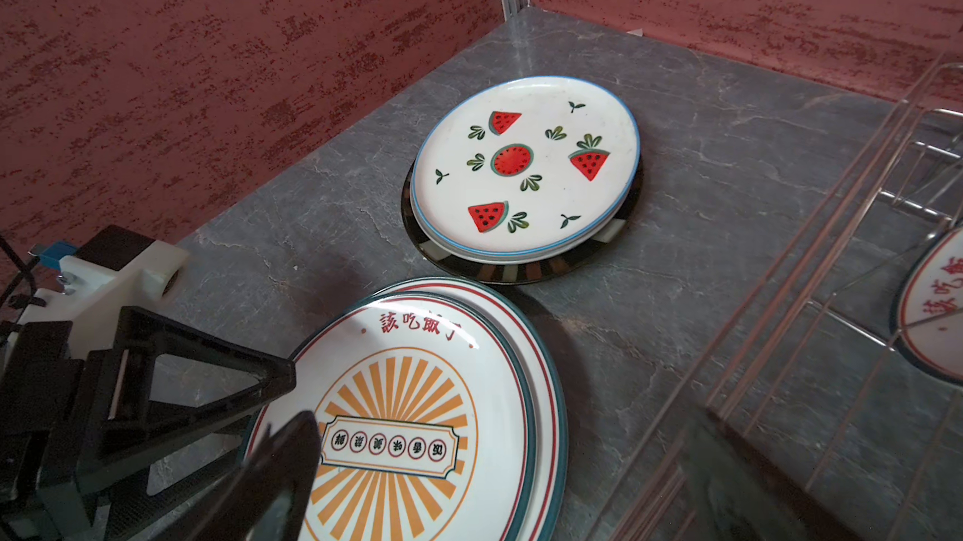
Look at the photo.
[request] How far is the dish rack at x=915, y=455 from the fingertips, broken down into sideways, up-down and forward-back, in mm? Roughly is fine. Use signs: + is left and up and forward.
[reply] [-221, -103, 65]
